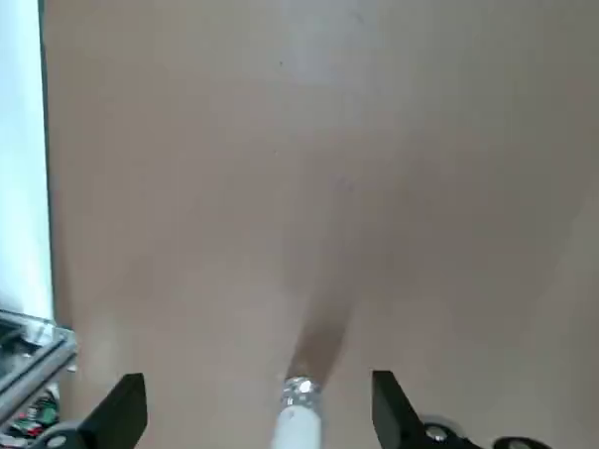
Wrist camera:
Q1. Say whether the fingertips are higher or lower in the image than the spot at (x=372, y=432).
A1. higher

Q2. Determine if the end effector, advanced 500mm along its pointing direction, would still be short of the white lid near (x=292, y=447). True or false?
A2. false

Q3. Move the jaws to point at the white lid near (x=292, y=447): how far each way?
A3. right 18mm; down 224mm

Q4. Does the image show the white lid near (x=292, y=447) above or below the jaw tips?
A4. below

